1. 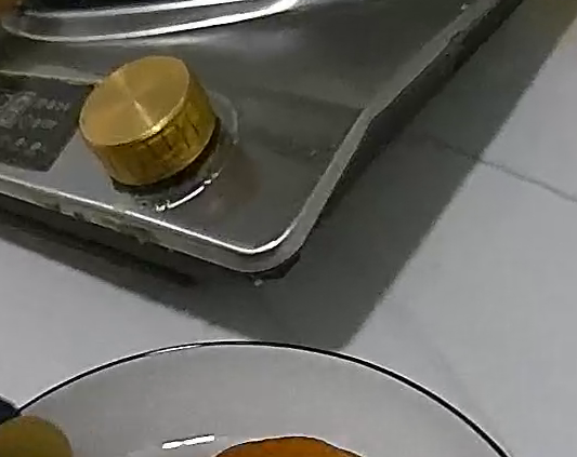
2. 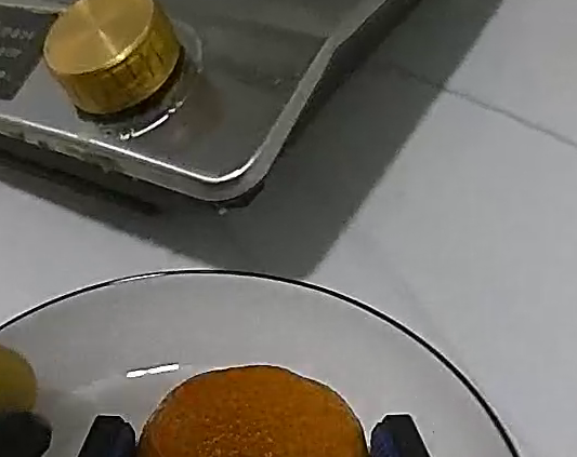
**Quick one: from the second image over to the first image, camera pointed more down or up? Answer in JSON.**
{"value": "up"}

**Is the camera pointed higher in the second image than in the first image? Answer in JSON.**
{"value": "no"}

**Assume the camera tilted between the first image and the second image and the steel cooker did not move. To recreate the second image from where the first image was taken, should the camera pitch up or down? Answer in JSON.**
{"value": "down"}

